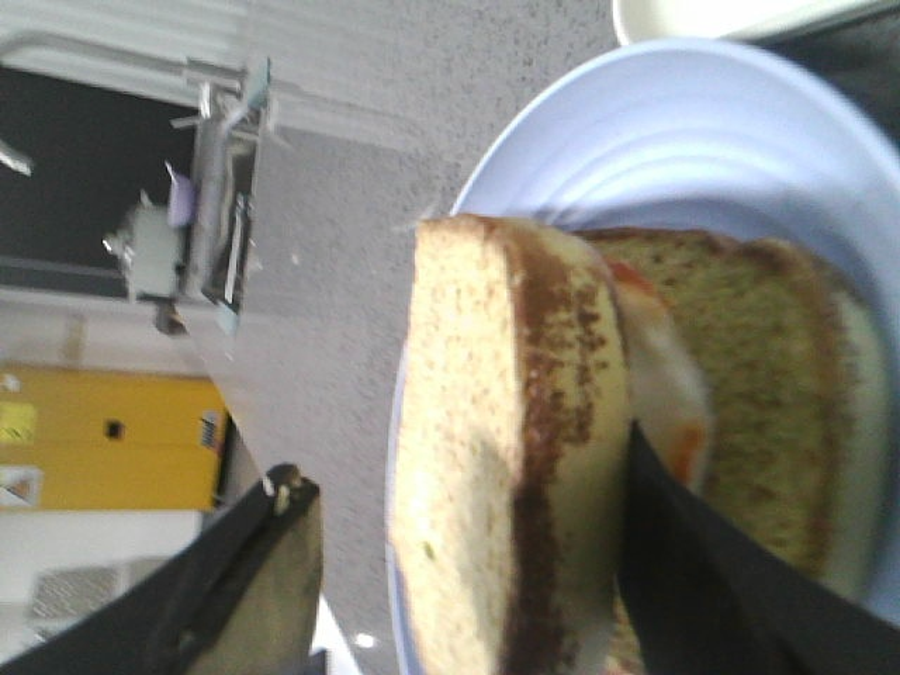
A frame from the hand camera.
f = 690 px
Q1. What advance is still needed to bring the fingertips level with the bread at [774, 326]?
A1. Roughly 2.7 cm ahead of the tips.

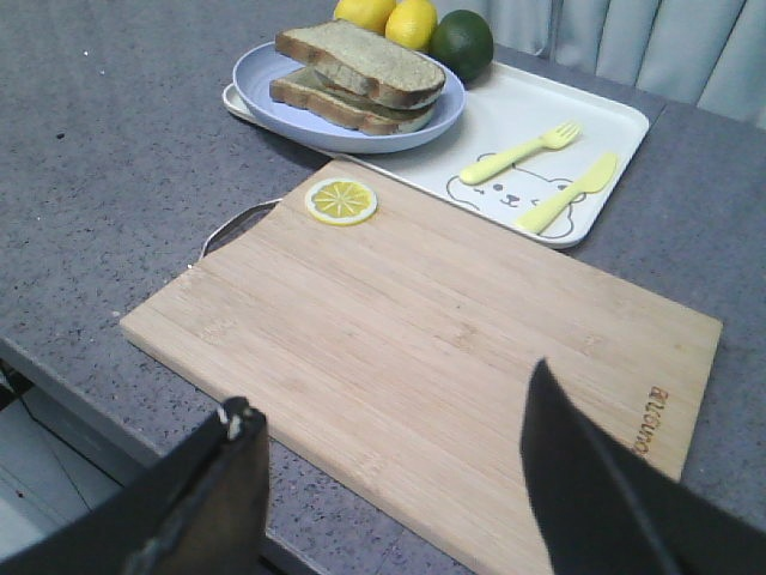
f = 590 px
Q2. What advance is still needed to bring the fingertips level with the cutting board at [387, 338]?
A2. Roughly 24.3 cm ahead of the tips.

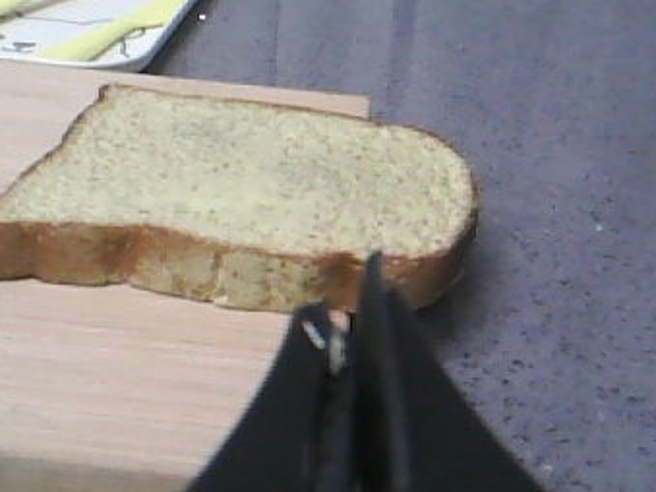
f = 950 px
Q3. What advance is still needed to bring the fingertips level with the bread?
A3. Roughly 16.4 cm ahead of the tips.

